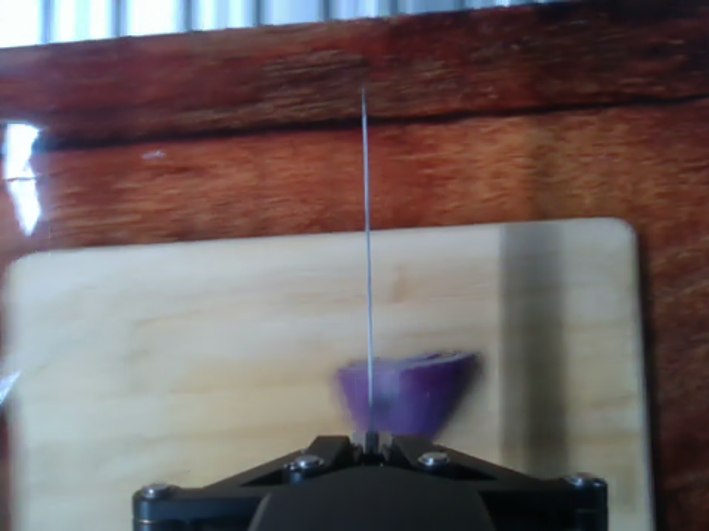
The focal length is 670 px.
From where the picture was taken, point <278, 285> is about 36.3 cm away.
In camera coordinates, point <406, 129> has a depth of 38.6 cm.
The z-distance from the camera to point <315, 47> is 38.8 cm.
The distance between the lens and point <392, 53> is 38.8 cm.
